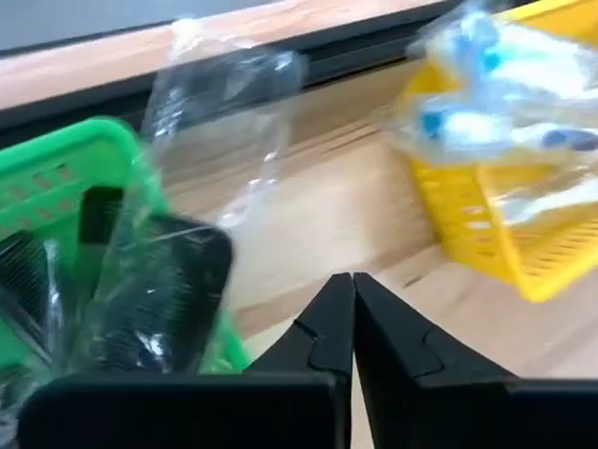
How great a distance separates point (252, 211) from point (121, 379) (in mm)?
148

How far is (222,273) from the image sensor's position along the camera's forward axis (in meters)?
0.121

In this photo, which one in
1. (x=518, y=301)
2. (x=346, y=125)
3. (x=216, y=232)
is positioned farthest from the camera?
(x=518, y=301)

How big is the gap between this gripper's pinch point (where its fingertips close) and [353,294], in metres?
0.020

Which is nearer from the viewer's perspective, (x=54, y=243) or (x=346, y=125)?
(x=54, y=243)

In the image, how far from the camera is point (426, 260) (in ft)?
0.688

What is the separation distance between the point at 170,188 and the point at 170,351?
76 millimetres

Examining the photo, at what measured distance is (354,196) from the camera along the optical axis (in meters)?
0.199

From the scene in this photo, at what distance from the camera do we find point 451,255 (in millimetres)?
211

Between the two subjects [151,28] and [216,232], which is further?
[151,28]

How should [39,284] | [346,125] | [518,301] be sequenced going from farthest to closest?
1. [518,301]
2. [346,125]
3. [39,284]

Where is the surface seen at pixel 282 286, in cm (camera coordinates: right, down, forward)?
(-0.8, 2.8, 18.5)

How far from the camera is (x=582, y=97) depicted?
0.147m

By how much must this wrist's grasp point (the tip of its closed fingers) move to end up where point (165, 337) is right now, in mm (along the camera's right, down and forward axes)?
(-54, 14, 12)

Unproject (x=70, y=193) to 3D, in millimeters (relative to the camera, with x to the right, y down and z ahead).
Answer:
(-78, -11, 141)

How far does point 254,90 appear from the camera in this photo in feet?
0.576

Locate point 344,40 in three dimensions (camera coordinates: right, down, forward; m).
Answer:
(0.022, -0.087, 0.190)

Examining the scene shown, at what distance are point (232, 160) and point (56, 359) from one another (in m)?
0.102

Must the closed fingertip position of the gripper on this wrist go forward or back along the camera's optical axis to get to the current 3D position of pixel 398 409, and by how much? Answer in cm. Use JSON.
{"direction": "back", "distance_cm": 4.5}

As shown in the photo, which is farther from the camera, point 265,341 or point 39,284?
point 265,341

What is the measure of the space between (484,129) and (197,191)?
0.116 meters

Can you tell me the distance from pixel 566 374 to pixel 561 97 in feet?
0.588

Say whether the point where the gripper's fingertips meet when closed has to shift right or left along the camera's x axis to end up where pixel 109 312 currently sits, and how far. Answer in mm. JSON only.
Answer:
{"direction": "left", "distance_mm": 71}

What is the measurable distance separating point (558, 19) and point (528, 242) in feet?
0.350

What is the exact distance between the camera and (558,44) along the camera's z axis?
0.123m

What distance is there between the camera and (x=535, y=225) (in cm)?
19.7

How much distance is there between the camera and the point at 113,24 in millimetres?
171
